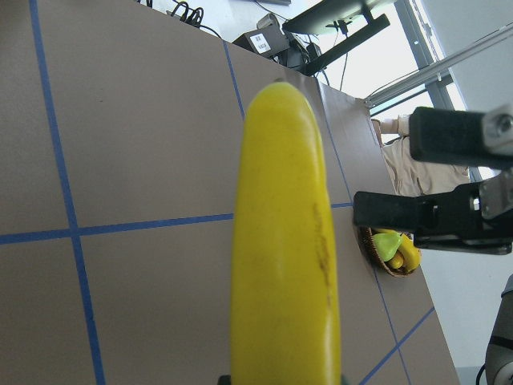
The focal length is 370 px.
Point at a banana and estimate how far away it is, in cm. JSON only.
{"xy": [285, 324], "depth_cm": 12.3}
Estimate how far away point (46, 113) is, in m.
0.465
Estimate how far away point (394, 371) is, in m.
0.936
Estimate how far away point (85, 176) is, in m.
0.478
